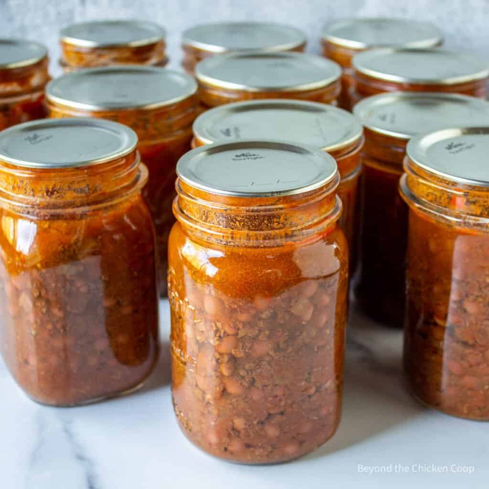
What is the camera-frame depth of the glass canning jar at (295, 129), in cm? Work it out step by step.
Edges: (193, 122), (356, 254)
Actual size across the view ~ 11.2 cm
Apparent size = sqrt((356 - 193)**2 + (254 - 122)**2) = 210 px
Focal length ~ 980 px
Depth = focal length * actual size / apparent size = 980 * 11.2 / 210 = 52.3 cm
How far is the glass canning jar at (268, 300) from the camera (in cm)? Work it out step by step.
Edges: (257, 140), (257, 463)
Actual size across the view ~ 14.8 cm
Apparent size = 463 - 140 = 323 px
Depth = focal length * actual size / apparent size = 980 * 14.8 / 323 = 44.9 cm
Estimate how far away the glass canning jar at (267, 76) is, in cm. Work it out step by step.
Edges: (195, 78), (342, 75)
Actual size across the view ~ 8.7 cm
Apparent size = sqrt((342 - 195)**2 + (78 - 75)**2) = 147 px
Depth = focal length * actual size / apparent size = 980 * 8.7 / 147 = 58.0 cm
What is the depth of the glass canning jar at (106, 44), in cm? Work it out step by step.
Edges: (60, 46), (166, 41)
Actual size across the view ~ 7.0 cm
Apparent size = sqrt((166 - 60)**2 + (46 - 41)**2) = 106 px
Depth = focal length * actual size / apparent size = 980 * 7.0 / 106 = 64.7 cm
